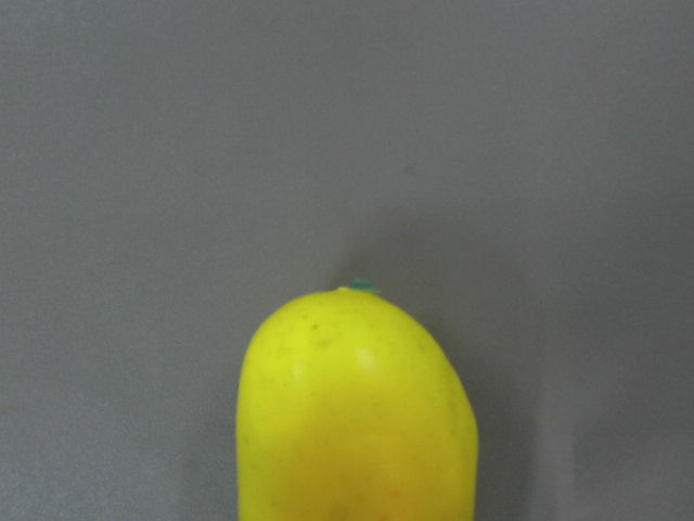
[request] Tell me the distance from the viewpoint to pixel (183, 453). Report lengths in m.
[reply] about 0.163 metres
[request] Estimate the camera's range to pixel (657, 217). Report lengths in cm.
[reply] about 15.6 centimetres
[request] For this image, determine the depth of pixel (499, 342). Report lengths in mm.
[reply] about 159 millimetres
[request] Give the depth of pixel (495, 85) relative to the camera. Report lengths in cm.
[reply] about 15.6 centimetres
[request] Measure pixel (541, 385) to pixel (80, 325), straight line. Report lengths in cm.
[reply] about 14.8 centimetres
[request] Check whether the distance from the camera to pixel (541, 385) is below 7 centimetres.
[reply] no
